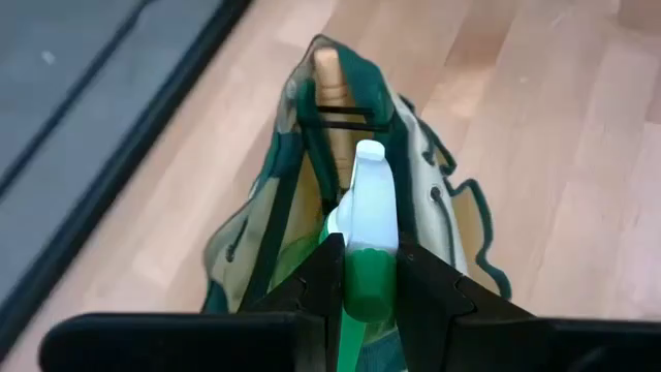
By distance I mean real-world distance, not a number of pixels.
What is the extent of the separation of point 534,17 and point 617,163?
17.5cm

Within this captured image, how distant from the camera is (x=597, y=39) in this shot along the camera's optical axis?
0.333 m

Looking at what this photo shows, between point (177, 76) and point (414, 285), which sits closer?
point (414, 285)

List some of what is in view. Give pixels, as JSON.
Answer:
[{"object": "bag", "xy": [407, 223]}]

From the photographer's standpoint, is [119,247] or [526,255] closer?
[526,255]

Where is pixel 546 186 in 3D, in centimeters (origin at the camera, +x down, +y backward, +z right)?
(-0.2, -29.4, 18.9)

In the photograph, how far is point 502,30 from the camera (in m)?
0.350

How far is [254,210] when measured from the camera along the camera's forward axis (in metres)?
0.166

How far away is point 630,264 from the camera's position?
0.267 metres

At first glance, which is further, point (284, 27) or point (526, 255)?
point (284, 27)

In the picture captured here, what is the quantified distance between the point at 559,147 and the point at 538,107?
0.043 metres

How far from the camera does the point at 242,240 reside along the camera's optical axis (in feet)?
0.541

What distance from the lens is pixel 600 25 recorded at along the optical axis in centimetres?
33.9

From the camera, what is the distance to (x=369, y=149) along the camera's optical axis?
0.490 ft

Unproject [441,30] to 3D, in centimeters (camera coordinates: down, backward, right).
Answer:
(-17.1, -35.9, 11.7)

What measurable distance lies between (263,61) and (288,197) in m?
0.253

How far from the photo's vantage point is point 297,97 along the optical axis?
17.0 cm

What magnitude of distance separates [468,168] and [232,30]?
307mm
